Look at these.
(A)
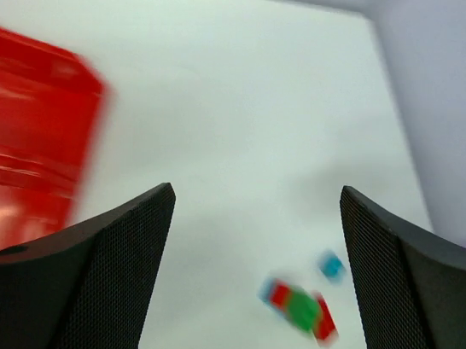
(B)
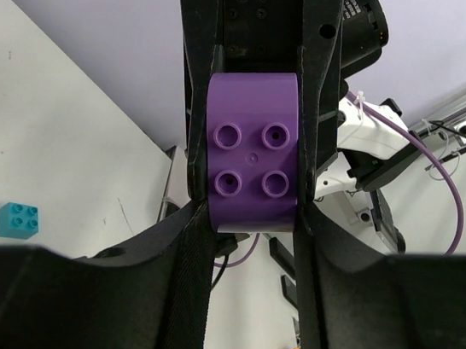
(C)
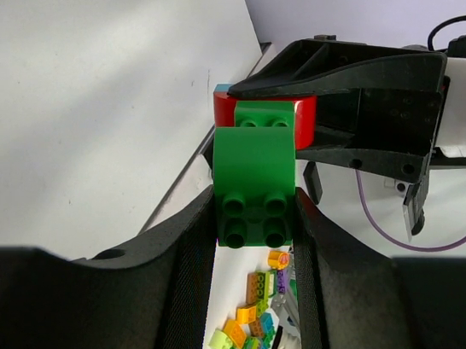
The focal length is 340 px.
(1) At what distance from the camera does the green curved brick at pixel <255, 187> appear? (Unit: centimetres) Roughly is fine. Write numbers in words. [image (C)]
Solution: thirteen centimetres
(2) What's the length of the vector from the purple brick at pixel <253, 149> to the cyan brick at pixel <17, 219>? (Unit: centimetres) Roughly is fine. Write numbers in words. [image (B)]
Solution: thirty-six centimetres
